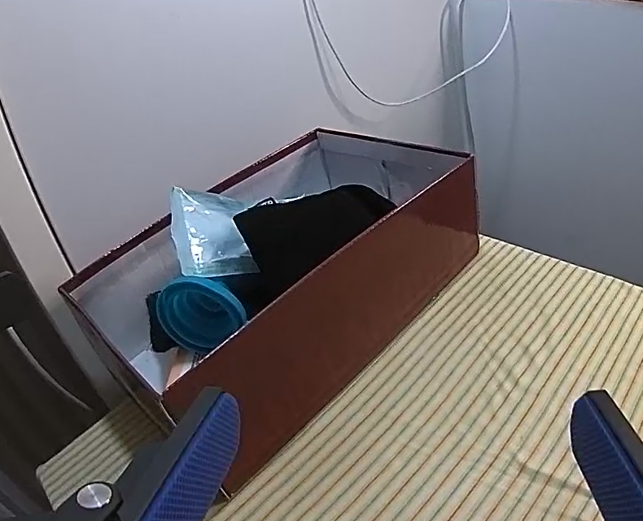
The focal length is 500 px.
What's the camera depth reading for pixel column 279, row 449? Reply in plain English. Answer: From where the picture was taken, pixel column 279, row 449 is about 32.3 centimetres away.
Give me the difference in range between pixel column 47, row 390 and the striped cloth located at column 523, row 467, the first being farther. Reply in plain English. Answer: The difference in camera distance, pixel column 47, row 390 minus the striped cloth located at column 523, row 467, is 22.7 centimetres.
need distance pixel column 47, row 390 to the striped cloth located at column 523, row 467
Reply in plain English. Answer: The direct distance between pixel column 47, row 390 and the striped cloth located at column 523, row 467 works out to 48.9 centimetres.
